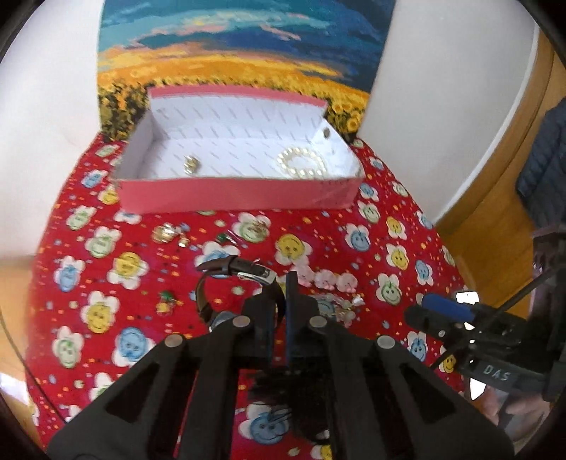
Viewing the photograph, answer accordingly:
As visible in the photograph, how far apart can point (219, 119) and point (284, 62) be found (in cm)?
14.1

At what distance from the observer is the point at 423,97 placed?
1.313 ft

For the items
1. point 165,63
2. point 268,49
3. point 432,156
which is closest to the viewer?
point 165,63

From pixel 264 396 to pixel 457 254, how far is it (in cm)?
127.6

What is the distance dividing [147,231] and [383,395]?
0.22 meters

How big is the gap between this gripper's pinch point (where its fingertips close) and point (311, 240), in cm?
10.4

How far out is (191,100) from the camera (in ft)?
0.83

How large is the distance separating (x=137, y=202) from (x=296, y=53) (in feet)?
1.02

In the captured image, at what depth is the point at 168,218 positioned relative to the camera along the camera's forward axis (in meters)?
0.20

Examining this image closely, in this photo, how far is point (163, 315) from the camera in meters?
0.14

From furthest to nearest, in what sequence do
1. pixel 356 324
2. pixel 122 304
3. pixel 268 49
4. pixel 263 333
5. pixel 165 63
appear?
pixel 268 49 → pixel 165 63 → pixel 356 324 → pixel 122 304 → pixel 263 333

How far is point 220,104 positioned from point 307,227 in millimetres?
216

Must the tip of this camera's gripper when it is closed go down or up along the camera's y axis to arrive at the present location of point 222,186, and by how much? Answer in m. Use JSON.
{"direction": "up", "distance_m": 0.071}

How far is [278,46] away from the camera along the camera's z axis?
0.25 meters

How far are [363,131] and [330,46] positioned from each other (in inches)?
9.52

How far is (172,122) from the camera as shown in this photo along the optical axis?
27.3 centimetres

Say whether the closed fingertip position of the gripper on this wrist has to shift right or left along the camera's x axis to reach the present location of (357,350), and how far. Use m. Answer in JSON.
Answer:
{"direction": "right", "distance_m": 0.029}

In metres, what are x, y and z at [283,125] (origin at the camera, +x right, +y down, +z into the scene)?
(0.007, -0.164, 0.327)

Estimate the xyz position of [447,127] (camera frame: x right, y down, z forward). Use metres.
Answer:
(0.545, -0.317, 0.492)

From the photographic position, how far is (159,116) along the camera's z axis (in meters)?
0.26

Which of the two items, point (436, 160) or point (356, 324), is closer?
point (356, 324)

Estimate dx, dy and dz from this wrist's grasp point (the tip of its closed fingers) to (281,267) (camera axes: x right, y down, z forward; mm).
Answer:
(2, 3, 68)

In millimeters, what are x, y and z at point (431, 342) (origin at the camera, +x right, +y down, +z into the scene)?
(165, 126, 167)

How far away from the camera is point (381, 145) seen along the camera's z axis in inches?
19.86

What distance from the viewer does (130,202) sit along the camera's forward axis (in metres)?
0.18

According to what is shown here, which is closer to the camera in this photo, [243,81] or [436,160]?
[243,81]

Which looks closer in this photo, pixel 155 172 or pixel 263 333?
pixel 263 333
